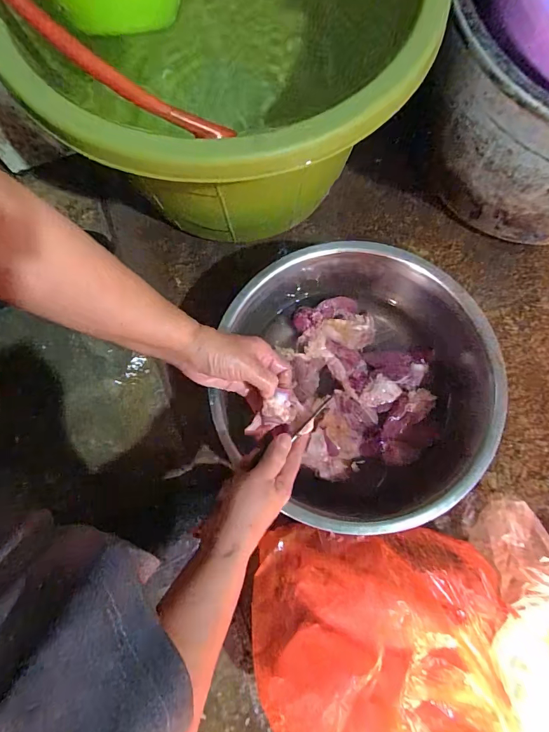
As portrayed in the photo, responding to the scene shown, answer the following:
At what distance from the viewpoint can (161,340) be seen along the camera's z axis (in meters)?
0.372

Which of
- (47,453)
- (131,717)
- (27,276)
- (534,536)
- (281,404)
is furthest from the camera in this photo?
(47,453)

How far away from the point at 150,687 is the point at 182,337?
0.901 feet

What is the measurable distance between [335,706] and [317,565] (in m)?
0.129

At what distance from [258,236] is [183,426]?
31.7cm

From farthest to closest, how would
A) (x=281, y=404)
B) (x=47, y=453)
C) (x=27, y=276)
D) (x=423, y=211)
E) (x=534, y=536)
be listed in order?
(x=423, y=211)
(x=47, y=453)
(x=534, y=536)
(x=281, y=404)
(x=27, y=276)

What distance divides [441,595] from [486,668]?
3.64 inches

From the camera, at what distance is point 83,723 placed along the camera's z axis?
13.3 cm

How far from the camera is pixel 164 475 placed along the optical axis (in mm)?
556

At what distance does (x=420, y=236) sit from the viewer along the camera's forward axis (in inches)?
26.72

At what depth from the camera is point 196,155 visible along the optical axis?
37.2 centimetres

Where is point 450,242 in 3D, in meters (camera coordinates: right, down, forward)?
(0.298, -0.210, 0.666)

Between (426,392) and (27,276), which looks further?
(426,392)

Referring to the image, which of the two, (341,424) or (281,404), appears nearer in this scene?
(281,404)

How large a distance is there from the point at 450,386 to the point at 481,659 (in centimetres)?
32.6

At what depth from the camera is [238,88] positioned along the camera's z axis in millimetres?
501

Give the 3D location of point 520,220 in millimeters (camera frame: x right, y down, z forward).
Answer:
(368, -218, 586)

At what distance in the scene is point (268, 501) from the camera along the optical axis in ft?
1.223

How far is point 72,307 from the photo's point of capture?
33.4 cm

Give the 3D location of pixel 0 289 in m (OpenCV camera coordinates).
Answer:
(-0.219, -0.061, 0.313)

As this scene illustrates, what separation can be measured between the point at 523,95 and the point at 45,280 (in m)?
0.496

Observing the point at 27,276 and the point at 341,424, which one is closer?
the point at 27,276

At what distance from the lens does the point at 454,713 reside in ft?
1.381
